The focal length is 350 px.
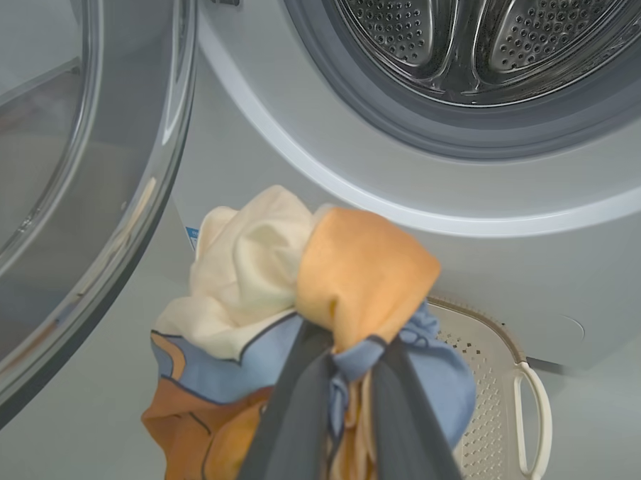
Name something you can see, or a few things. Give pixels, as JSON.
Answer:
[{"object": "large round washing machine door", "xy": [31, 192]}, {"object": "shiny perforated steel drum", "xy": [491, 30]}]

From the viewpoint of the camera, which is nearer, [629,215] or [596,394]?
[629,215]

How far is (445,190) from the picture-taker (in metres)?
0.292

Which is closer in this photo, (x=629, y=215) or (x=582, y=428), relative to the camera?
(x=629, y=215)

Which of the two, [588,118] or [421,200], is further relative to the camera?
[421,200]

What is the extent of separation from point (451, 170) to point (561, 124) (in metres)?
0.082

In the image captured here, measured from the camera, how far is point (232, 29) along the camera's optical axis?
0.249m

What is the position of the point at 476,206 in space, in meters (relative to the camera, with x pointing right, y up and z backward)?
(0.134, 0.029, -0.292)

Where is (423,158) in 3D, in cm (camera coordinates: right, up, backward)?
(8.5, 6.7, -28.0)

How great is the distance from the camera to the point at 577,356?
0.404 meters

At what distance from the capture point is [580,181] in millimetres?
253

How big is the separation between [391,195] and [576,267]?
17.7cm

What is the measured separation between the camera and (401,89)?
0.266 m

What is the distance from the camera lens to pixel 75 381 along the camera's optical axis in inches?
15.67

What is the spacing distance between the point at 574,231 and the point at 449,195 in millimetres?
102

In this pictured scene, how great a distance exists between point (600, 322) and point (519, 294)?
0.097 m

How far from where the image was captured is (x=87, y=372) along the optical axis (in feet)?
1.329

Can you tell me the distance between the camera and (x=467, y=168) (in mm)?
275
